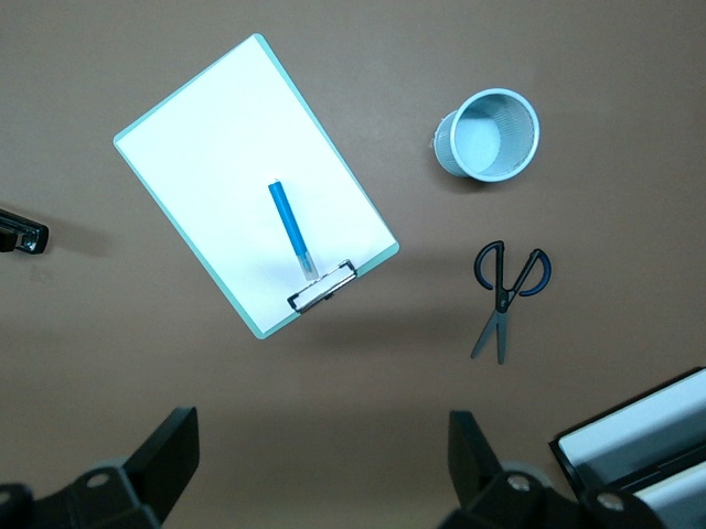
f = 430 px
**Question:** From the camera's point of view, is pixel (x=189, y=28) or pixel (x=110, y=495) farther away?
**Answer:** pixel (x=189, y=28)

**Question:** Farther one, pixel (x=286, y=157) or pixel (x=223, y=479)?
**Answer:** pixel (x=223, y=479)

**Question:** Let me know whether pixel (x=100, y=335) is farther from the camera than 40 in. Yes or no?
**Answer:** no

